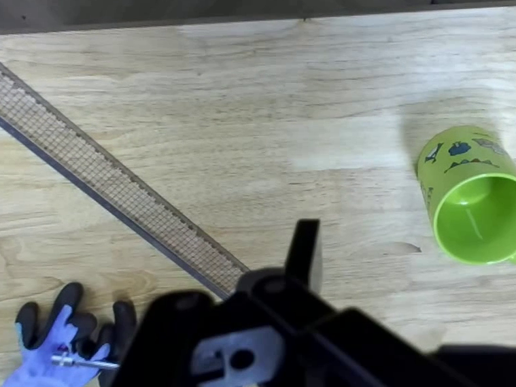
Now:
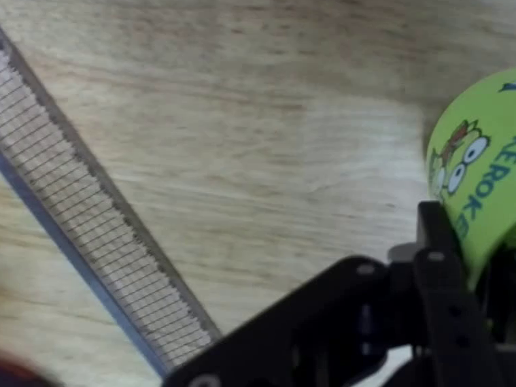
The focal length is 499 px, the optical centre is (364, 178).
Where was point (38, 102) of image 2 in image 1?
[212, 247]
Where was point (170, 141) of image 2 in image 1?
[278, 249]
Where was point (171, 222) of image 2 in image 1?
hidden
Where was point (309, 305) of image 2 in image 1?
on the gripper
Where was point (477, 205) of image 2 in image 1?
moved
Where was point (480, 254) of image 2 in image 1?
on the gripper
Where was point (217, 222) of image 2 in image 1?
hidden
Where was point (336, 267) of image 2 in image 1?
on the gripper
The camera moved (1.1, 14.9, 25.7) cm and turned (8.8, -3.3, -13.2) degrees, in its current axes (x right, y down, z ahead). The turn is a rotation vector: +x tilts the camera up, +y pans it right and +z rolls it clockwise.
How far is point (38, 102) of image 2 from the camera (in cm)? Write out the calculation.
Match in image 1: (212, 247)
Lens distortion: small
Without the rotation = (212, 247) rotated by (-8.8, 3.3, 13.2) degrees = (218, 291)
Disparity in y = 291 − 102 = 189 px
Pixels from centre = 291 − 178 = 113 px
Depth = (focal length × move down − pixels from centre × move ahead) ÷ disparity = (499 × 14.9 − 113 × 25.7) ÷ 189 = (7435.1 − 2904.1) ÷ 189 = 4531 ÷ 189 = 24.0 cm
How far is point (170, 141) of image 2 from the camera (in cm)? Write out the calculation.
Match in image 1: (278, 249)
Lens distortion: small
Without the rotation = (278, 249) rotated by (-8.8, 3.3, 13.2) degrees = (282, 309)
Disparity in y = 309 − 141 = 168 px
Pixels from centre = 309 − 178 = 131 px
Depth = (focal length × move down − pixels from centre × move ahead) ÷ disparity = (499 × 14.9 − 131 × 25.7) ÷ 168 = (7435.1 − 3366.7) ÷ 168 = 4068.4 ÷ 168 = 24.2 cm
